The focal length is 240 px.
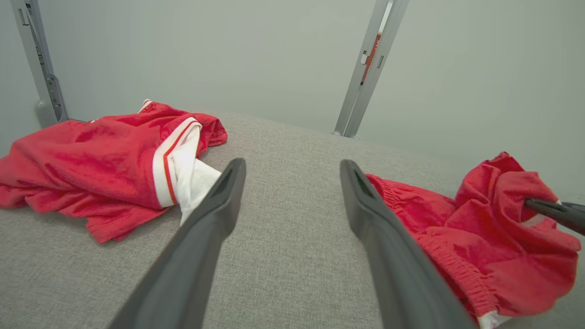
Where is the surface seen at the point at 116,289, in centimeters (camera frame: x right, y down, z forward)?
(-13.2, 9.5, 17.3)

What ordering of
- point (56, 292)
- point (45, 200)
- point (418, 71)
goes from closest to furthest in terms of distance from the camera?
point (56, 292) → point (45, 200) → point (418, 71)

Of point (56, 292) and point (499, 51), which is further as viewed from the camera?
point (499, 51)

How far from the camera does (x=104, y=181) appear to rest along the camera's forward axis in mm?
195

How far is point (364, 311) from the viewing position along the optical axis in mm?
198

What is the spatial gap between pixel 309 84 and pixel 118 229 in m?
0.642

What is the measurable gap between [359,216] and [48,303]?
22.5 centimetres

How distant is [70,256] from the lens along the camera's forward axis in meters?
0.183

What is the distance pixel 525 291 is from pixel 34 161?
1.388 feet

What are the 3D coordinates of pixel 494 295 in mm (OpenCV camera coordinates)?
(144, 94, 169)

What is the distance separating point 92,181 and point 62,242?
59mm

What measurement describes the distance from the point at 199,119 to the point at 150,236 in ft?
0.499

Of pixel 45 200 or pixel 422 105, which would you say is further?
pixel 422 105

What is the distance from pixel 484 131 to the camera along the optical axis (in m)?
0.761

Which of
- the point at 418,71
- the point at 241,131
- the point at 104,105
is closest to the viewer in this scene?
the point at 241,131

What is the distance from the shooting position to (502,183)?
0.244 metres

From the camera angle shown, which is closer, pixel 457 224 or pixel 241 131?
pixel 457 224

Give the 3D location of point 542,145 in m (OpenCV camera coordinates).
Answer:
(0.830, -0.063, 0.767)

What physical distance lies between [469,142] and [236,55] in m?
0.802

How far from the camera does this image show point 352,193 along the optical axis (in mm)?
88

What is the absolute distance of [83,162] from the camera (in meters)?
0.202

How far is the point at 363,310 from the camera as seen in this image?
199mm
